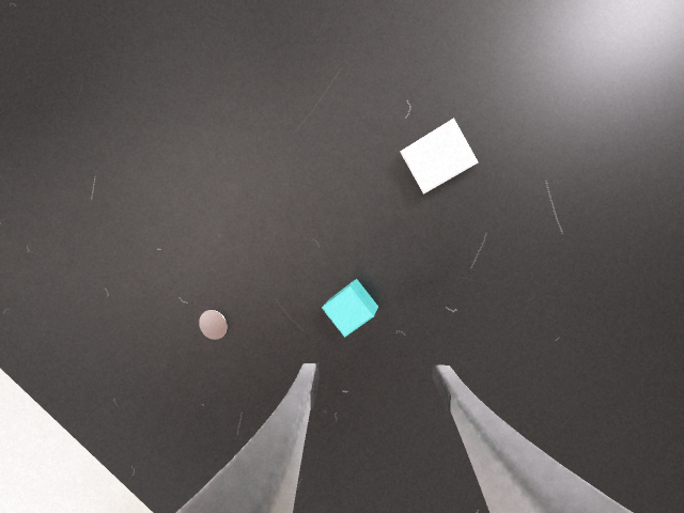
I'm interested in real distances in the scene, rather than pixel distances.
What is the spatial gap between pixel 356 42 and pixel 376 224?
0.116 metres

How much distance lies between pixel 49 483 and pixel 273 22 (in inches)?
24.76

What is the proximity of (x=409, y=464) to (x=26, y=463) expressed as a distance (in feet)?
1.771

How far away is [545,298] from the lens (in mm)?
241

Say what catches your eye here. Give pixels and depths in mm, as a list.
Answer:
- coin (213, 324): 299 mm
- block (438, 156): 224 mm
- cube (351, 308): 245 mm

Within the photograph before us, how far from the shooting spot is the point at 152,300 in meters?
0.311

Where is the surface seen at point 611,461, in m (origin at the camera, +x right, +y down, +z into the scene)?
(0.176, 0.134, 0.248)

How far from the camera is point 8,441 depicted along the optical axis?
51.6cm

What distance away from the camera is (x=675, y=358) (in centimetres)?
22.9

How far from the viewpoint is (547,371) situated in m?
0.248

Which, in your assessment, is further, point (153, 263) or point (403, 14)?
point (153, 263)

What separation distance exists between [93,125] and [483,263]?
308 mm

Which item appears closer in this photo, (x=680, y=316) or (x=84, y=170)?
(x=680, y=316)

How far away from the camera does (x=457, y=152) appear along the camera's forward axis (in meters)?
0.221

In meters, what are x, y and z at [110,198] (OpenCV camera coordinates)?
(-0.184, -0.046, 0.303)

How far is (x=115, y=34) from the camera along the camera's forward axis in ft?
0.912

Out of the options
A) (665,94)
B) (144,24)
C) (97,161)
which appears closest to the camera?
(665,94)

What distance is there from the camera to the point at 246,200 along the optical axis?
27.6cm
